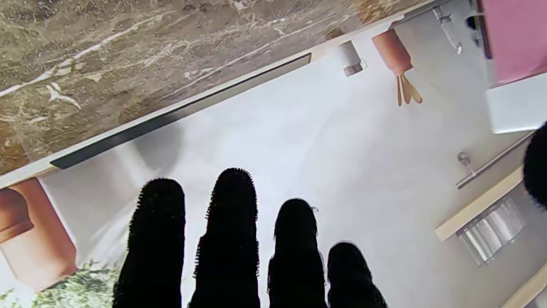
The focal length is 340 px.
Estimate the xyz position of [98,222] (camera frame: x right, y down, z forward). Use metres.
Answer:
(-0.272, 0.108, 0.542)

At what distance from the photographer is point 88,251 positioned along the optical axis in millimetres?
530

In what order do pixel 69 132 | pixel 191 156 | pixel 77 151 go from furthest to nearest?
pixel 191 156, pixel 77 151, pixel 69 132

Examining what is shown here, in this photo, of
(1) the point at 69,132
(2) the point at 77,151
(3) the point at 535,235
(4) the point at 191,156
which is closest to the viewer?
(1) the point at 69,132

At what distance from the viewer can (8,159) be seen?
1.387 ft

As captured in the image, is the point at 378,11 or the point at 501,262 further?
the point at 501,262

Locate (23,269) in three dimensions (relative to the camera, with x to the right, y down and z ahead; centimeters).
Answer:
(-36.1, 16.8, 50.5)

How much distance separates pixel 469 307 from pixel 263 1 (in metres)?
0.657

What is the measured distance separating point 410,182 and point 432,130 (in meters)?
0.134

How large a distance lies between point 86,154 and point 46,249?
0.498 feet

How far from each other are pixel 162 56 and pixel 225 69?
0.121 meters

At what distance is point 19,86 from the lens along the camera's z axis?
30.3cm

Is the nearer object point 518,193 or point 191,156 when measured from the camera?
point 191,156

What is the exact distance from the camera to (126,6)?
0.274m

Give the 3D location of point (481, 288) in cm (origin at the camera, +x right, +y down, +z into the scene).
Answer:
(41.8, 27.0, 63.0)

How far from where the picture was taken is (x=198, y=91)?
508 millimetres

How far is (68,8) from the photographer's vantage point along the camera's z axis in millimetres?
249

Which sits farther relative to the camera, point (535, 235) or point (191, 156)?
point (535, 235)

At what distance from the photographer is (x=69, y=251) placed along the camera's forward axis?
0.523 meters

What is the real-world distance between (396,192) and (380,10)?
337 mm

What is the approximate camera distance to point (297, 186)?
62.3 centimetres

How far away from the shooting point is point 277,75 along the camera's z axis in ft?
1.999

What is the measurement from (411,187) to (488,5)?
0.518 m
